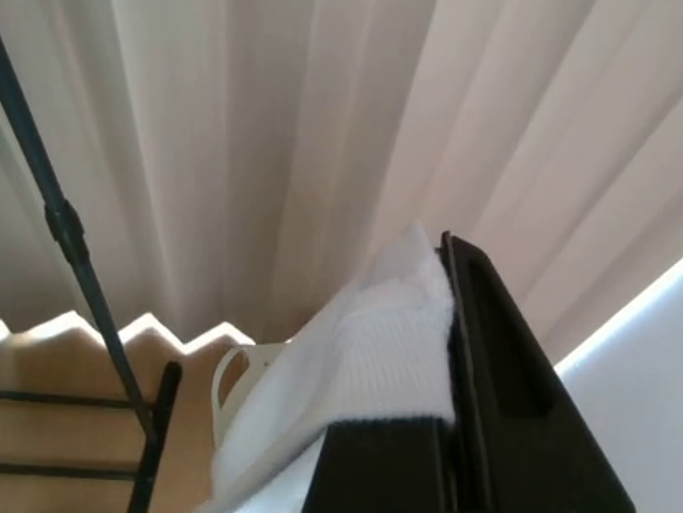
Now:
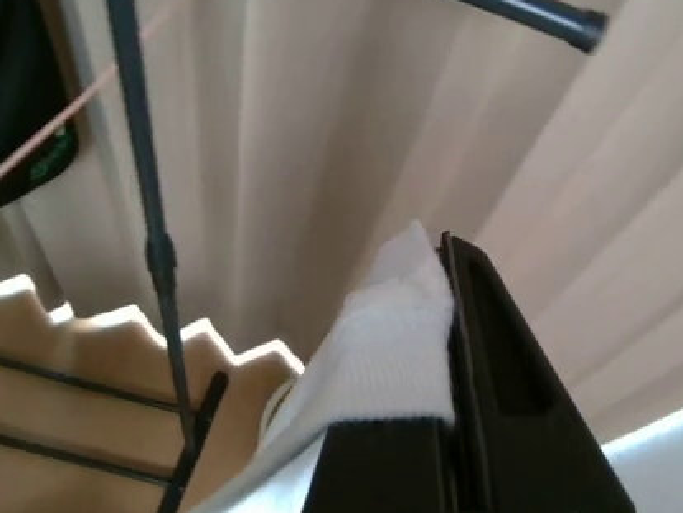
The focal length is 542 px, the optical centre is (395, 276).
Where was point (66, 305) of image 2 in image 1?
[0, 323]
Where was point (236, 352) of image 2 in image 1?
[185, 341]
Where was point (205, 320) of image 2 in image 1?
[148, 315]
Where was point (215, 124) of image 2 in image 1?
[107, 101]
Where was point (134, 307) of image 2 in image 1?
[73, 313]
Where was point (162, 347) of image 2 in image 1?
[105, 348]
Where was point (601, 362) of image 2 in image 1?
[531, 282]
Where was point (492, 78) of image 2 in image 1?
[361, 8]
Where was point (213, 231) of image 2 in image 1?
[133, 217]
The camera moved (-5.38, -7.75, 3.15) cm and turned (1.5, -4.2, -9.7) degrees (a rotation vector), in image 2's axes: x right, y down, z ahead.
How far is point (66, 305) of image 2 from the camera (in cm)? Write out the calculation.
Match in image 1: (0, 323)
Lens distortion: small
With the camera's turn undone = (0, 323) rotated by (-1.5, 4.2, 9.7) degrees = (54, 274)
Disparity in y = 274 - 305 = -31 px
Pixels from centre = 274 - 276 = -2 px
Depth = (focal length * move down - pixels from centre * move ahead) / disparity = (542 * (-7.75) - (-2) * 3.15) / (-31) = (-4200.5 - (-6.3)) / (-31) = -4194.2 / (-31) = 135.3 cm
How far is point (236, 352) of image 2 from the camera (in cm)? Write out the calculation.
Match in image 1: (185, 341)
Lens distortion: small
With the camera's turn undone = (185, 341) rotated by (-1.5, 4.2, 9.7) degrees = (220, 321)
Disparity in y = 321 - 352 = -31 px
Pixels from centre = 321 - 276 = 45 px
Depth = (focal length * move down - pixels from centre * move ahead) / disparity = (542 * (-7.75) - 45 * 3.15) / (-31) = (-4200.5 - 141.75) / (-31) = -4342.25 / (-31) = 140.1 cm
